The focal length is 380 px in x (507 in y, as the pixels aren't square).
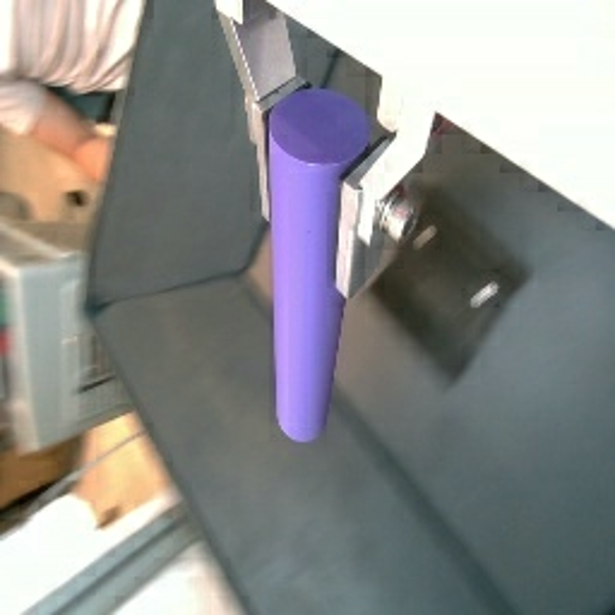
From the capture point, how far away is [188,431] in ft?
1.59

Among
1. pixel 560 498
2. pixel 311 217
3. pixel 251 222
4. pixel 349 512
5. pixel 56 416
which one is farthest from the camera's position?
pixel 56 416

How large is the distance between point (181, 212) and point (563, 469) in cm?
49.7

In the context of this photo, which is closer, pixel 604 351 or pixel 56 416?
pixel 604 351

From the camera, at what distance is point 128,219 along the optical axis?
0.51 metres

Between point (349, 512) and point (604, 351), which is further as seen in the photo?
point (349, 512)

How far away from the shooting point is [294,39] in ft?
1.43

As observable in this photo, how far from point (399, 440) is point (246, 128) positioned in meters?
0.35

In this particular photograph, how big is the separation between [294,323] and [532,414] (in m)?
0.33

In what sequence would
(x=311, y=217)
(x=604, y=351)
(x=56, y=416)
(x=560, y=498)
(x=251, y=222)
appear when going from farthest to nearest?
(x=56, y=416)
(x=251, y=222)
(x=560, y=498)
(x=604, y=351)
(x=311, y=217)

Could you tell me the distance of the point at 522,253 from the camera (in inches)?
14.35

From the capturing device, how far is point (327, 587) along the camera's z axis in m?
0.41

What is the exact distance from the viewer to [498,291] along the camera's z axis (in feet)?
1.22

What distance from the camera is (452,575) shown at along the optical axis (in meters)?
0.41

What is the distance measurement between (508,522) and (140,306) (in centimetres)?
51.7

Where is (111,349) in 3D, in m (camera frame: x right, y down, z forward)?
(-0.270, 0.045, 0.533)

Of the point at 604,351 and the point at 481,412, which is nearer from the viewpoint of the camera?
the point at 604,351

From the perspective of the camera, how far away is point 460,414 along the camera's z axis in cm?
41.2

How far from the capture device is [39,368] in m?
0.79

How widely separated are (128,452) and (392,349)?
2.09m

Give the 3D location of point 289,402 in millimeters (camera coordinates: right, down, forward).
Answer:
(-6, 37, 197)

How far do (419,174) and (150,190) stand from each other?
34.3 centimetres

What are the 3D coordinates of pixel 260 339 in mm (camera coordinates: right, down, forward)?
(-56, 34, 525)
